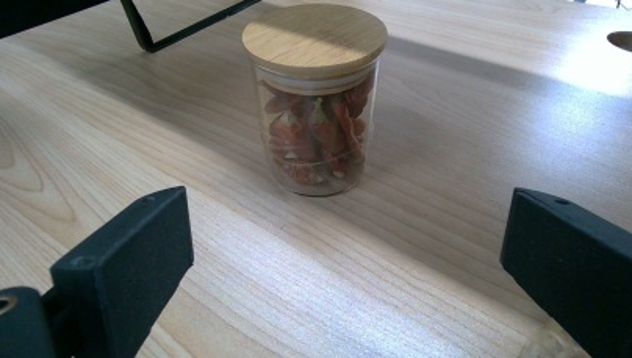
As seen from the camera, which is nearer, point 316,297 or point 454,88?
point 316,297

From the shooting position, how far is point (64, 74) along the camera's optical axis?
0.320m

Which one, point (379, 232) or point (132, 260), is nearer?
point (132, 260)

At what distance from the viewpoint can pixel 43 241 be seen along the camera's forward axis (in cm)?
18.7

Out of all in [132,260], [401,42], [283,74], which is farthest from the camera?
[401,42]

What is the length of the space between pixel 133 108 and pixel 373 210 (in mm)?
210

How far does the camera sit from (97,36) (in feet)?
1.244

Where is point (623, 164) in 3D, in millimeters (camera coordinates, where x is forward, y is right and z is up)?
(218, 198, 9)

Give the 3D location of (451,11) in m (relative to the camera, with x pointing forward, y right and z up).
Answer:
(0.411, 0.164, 0.203)

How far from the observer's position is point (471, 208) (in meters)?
0.197

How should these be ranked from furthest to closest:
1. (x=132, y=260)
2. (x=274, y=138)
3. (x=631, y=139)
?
(x=631, y=139) → (x=274, y=138) → (x=132, y=260)

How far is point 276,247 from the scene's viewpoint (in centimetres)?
18.1

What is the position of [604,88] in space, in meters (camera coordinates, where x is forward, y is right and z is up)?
(0.281, 0.240, 0.075)

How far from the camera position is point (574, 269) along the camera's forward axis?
0.071m

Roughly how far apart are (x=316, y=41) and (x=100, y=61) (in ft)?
0.922

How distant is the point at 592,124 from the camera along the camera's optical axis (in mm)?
248

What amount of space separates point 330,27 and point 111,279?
0.151 metres

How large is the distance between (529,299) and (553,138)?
0.134 metres

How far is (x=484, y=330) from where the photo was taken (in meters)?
0.149

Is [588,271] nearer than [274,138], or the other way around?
[588,271]

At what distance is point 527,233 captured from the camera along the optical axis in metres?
0.083

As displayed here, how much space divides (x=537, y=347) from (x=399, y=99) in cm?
19.4

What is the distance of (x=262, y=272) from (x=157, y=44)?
287 mm
